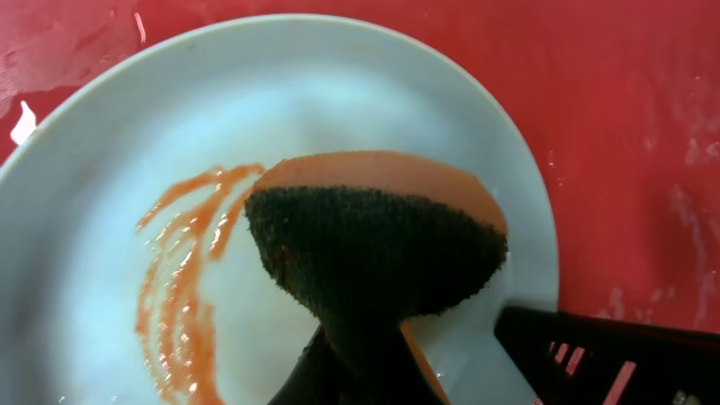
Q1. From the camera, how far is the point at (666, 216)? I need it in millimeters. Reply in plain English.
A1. In this image, the depth of the point at (666, 216) is roughly 194 mm.

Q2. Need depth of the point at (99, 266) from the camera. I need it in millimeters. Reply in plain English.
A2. Measured from the camera, the point at (99, 266) is 111 mm away.

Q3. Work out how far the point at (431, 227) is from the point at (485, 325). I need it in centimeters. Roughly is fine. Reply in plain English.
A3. Measured point to point, the point at (431, 227) and the point at (485, 325) are 10 cm apart.

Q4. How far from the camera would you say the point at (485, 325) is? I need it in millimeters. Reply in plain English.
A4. The point at (485, 325) is at a depth of 155 mm.

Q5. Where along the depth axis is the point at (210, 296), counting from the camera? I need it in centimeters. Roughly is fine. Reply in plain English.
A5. The point at (210, 296) is at a depth of 12 cm.

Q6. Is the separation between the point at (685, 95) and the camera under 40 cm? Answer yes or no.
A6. Yes.

